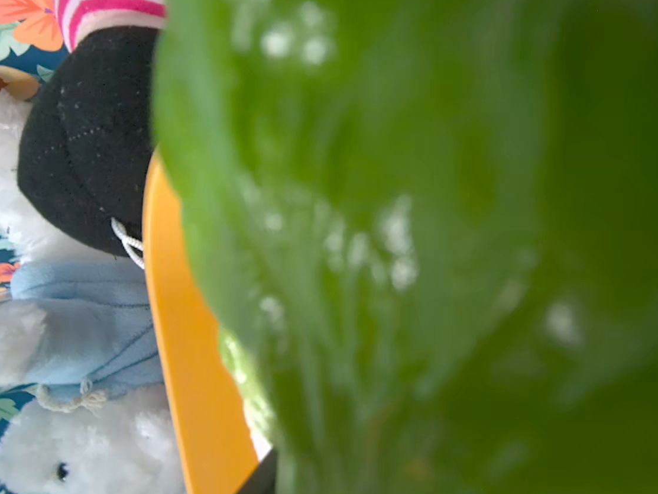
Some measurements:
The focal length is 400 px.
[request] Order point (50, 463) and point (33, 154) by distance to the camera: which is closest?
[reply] Point (33, 154) sits closer.
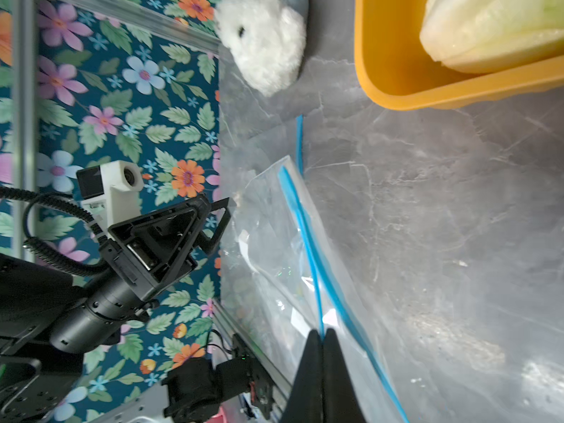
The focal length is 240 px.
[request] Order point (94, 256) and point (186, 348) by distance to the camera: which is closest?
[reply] Point (94, 256) sits closer.
